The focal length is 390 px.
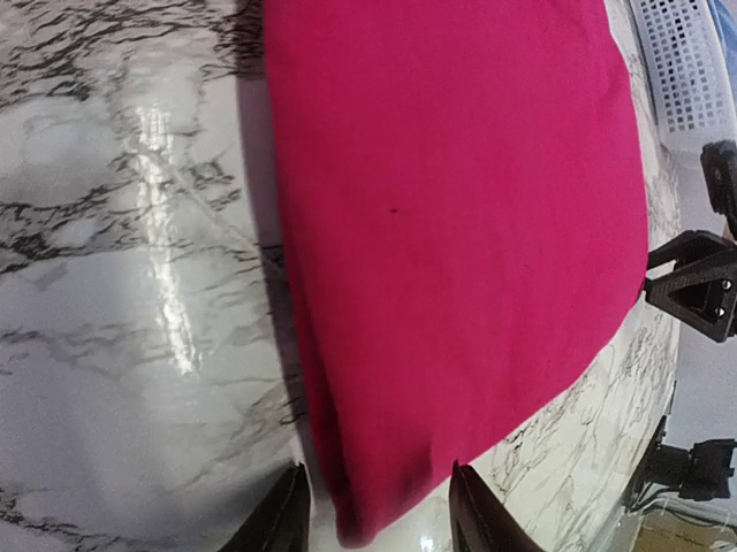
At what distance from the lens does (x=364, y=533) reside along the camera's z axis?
10.3cm

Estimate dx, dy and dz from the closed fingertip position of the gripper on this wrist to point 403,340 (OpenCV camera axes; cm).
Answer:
(0.7, -3.7, 1.3)

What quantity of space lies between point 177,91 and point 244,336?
5.8 centimetres

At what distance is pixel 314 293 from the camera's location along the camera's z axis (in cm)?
9.0

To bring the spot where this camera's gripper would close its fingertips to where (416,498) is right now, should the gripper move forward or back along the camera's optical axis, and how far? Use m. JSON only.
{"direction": "forward", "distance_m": 0.023}

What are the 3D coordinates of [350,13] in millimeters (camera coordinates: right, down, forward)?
(-7, -73, 88)

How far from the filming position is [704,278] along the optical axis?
203 millimetres

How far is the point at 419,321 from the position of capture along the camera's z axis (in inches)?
4.33

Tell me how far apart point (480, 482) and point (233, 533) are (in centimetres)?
6.5

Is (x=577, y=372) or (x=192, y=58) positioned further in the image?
(x=577, y=372)

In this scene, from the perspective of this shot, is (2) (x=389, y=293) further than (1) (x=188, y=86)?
Yes

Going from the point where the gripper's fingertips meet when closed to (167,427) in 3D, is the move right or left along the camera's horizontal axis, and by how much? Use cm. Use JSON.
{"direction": "left", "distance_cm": 4.7}

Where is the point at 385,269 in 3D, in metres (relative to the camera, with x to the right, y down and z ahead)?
(0.002, -0.004, 0.101)

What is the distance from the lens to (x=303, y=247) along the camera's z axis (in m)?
0.087

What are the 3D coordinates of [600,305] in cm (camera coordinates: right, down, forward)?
(13.2, 1.3, 20.2)

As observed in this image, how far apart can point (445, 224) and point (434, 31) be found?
0.065 metres

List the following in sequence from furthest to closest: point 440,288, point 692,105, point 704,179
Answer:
point 704,179
point 692,105
point 440,288

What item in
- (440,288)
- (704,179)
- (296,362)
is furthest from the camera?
(704,179)

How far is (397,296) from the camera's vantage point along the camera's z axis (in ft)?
0.342

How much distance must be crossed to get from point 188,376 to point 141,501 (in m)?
0.034

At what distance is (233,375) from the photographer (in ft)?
0.276

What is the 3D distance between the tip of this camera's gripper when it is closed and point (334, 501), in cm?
1.9

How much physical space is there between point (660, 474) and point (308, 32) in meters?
0.636

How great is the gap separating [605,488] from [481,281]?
320mm

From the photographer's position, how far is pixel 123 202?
0.220 feet

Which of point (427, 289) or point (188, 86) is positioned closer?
point (188, 86)

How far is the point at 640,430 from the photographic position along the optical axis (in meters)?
0.371
